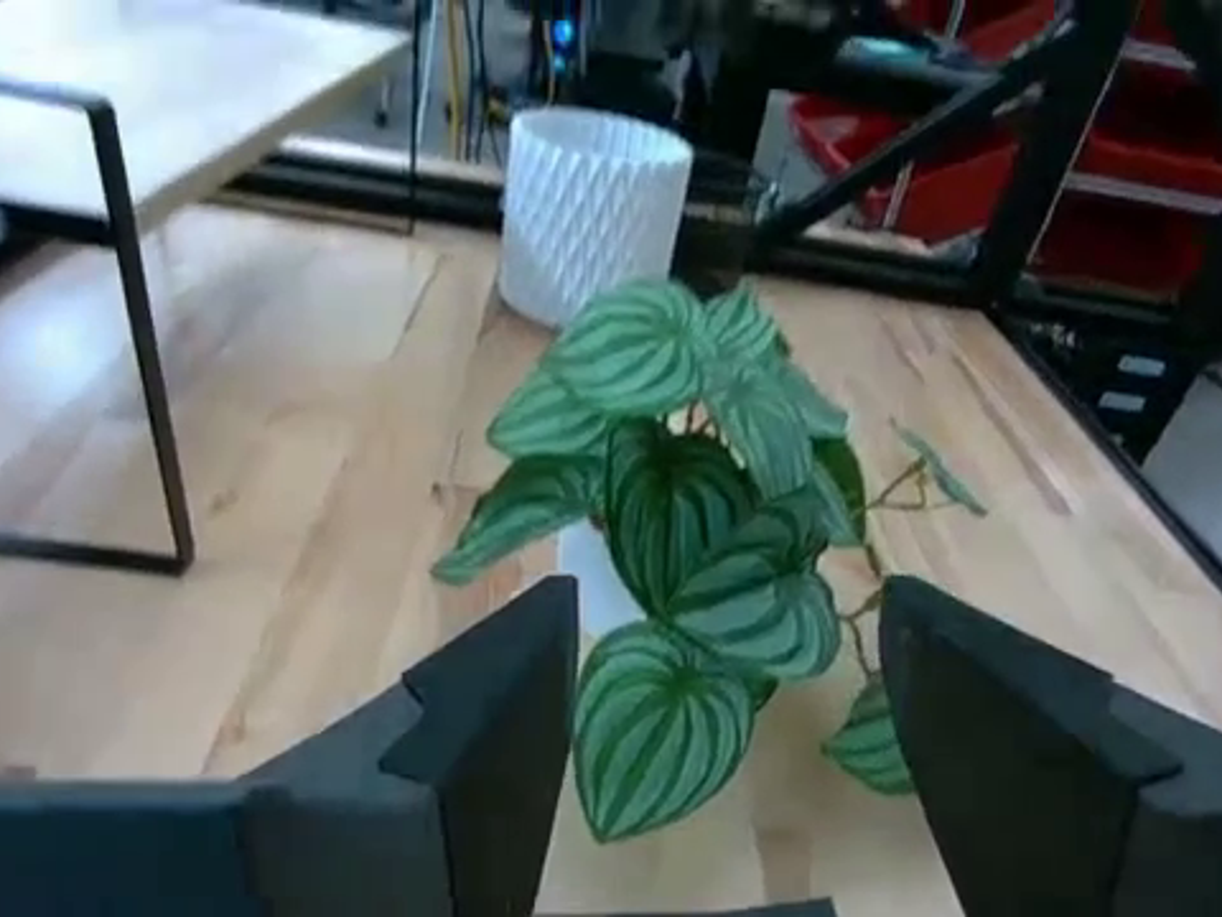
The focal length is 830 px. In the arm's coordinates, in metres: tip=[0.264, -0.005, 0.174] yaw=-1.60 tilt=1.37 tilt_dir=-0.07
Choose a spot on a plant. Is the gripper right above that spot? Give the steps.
Plant: pixel (698, 510)
Where the gripper would land: below the image
Gap right in the image ≈ 0.019 m
Gap up in the image ≈ 0.143 m
Image right, in the arm's axes = (cos(yaw), sin(yaw)) = (cos(-1.60), sin(-1.60)) = (-0.029, -1.000)
Image up, in the arm's axes = (-sin(yaw), cos(yaw)) = (1.000, -0.029)
Move = gap right * image right + gap up * image up = 0.019 * (-0.029, -1.000) + 0.143 * (1.000, -0.029) = (0.142, -0.023) m
Goal = tip + move = (0.264, -0.005) + (0.142, -0.023) = (0.406, -0.028) m
Length of the move = sqrt(0.142^2 + (-0.023)^2) = 0.144 m
Lined up (within 0.02 m)? 0.144 >= 0.02, so no
